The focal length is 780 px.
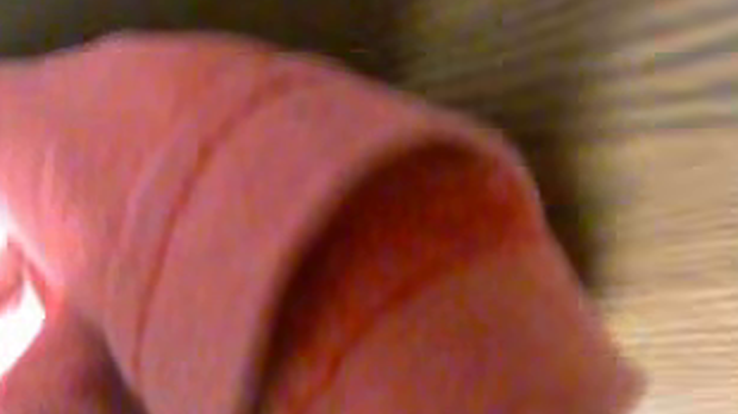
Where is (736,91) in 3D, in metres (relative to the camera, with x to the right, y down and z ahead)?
(0.043, -0.014, 0.091)

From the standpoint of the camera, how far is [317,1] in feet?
0.393

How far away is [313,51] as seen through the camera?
127 millimetres

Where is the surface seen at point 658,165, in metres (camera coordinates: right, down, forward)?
(0.038, -0.006, 0.104)

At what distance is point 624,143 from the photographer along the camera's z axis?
104 mm

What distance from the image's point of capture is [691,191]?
0.103 metres

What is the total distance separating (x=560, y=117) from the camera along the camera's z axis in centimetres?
10.8

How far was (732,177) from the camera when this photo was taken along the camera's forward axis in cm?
9.9

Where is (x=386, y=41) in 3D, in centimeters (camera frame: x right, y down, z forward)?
(0.3, -2.5, 11.7)

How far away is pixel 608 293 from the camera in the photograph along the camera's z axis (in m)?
0.123

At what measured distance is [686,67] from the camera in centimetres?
9.3

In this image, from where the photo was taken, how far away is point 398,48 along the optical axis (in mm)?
116
